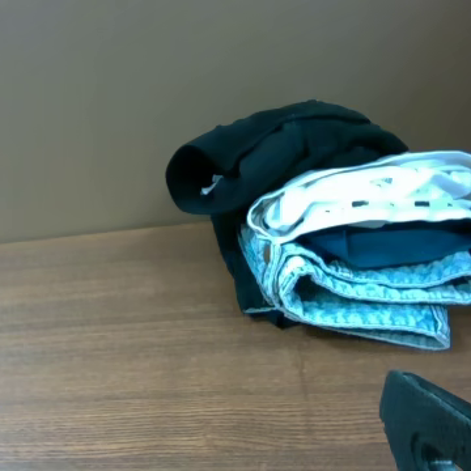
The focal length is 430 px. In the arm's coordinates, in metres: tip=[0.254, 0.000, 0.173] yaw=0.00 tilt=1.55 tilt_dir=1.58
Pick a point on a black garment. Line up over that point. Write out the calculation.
Black garment: at (414, 242)
Going straight down, the gripper lands: below the image
Gap right in the image: about 0.172 m
Gap up in the image: about 0.243 m
Image right, in the arm's axes = (cos(yaw), sin(yaw)) = (cos(0.00), sin(0.00)) = (1.000, 0.000)
Image up, in the arm's axes = (-sin(yaw), cos(yaw)) = (0.000, 1.000)
Move = gap right * image right + gap up * image up = 0.172 * (1.000, 0.000) + 0.243 * (0.000, 1.000) = (0.172, 0.243) m
Target = tip + move = (0.254, 0.000) + (0.172, 0.243) = (0.426, 0.243) m
Distance to move = sqrt(0.172^2 + 0.243^2) = 0.298 m
Lined up already (within 0.02 m)? 0.298 >= 0.02, so no
